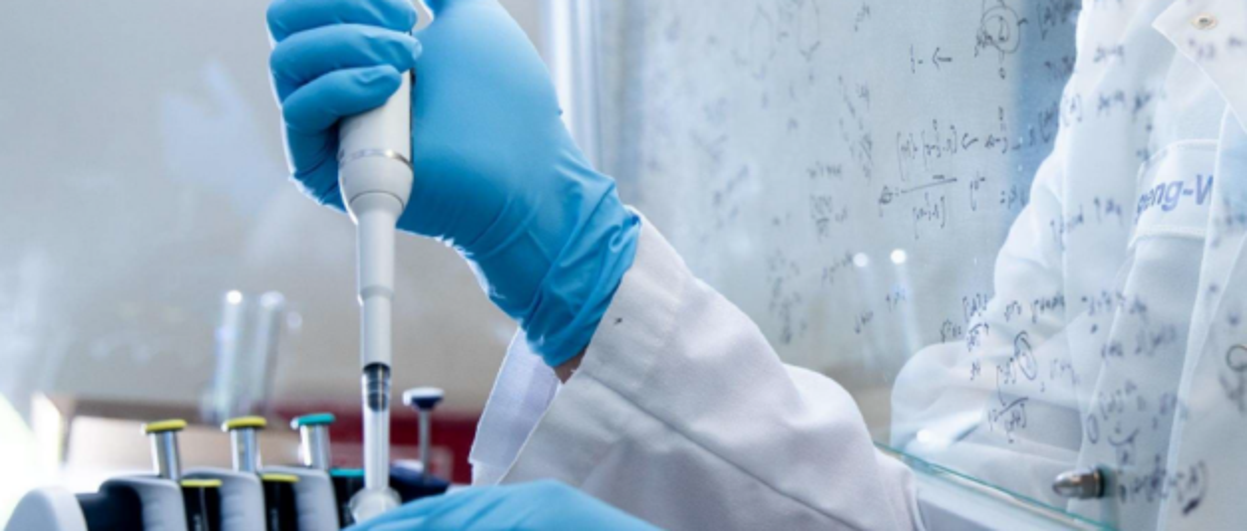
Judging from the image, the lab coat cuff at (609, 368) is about 5 in long.
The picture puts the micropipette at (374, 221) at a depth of 28 in.
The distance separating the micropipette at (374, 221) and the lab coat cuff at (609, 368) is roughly 6 in.
